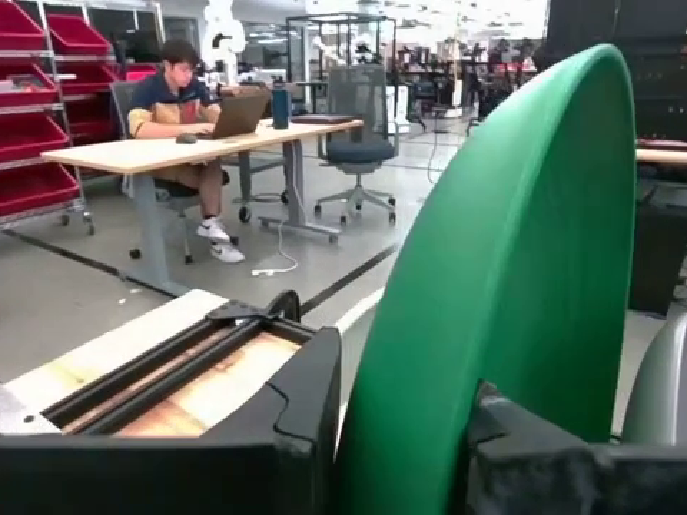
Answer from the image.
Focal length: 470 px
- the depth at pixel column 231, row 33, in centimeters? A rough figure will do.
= 301
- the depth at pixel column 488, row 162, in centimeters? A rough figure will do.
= 8
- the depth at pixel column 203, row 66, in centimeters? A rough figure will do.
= 305
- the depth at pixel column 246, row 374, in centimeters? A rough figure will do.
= 56
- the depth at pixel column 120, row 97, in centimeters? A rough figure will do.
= 263
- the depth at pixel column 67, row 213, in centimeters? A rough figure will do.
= 344
